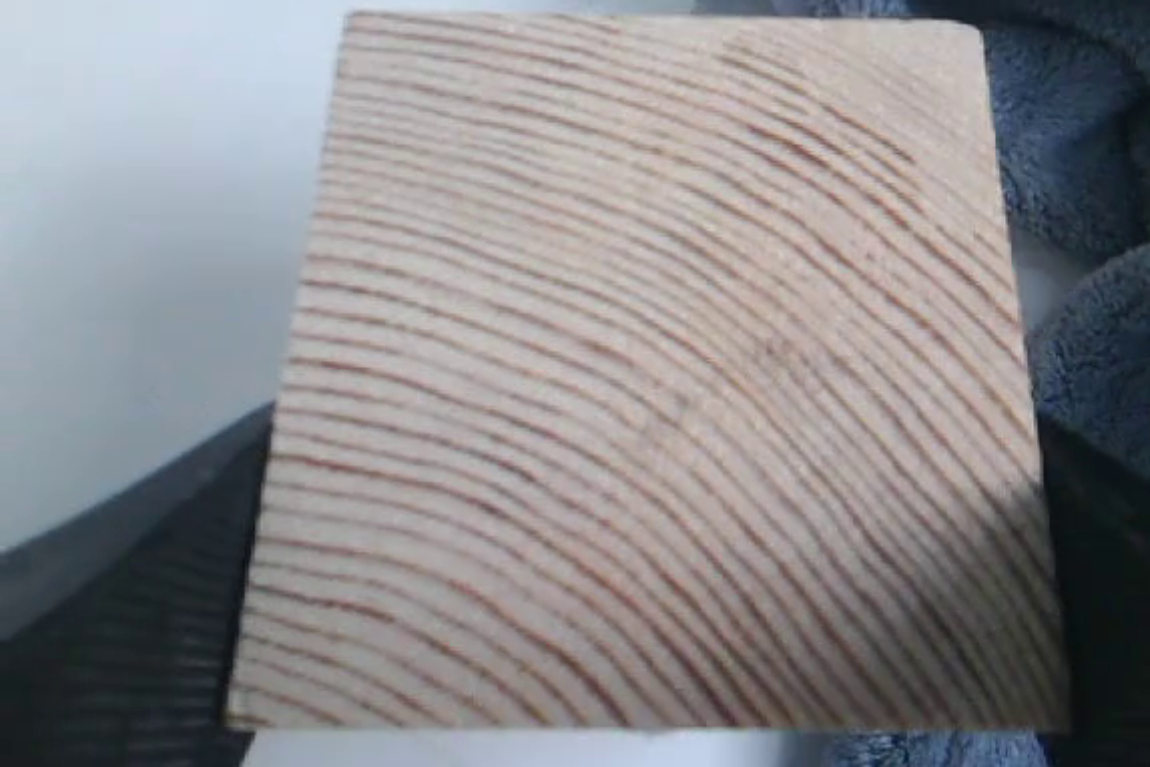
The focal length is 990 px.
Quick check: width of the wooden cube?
7 centimeters
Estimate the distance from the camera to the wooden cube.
9 centimeters
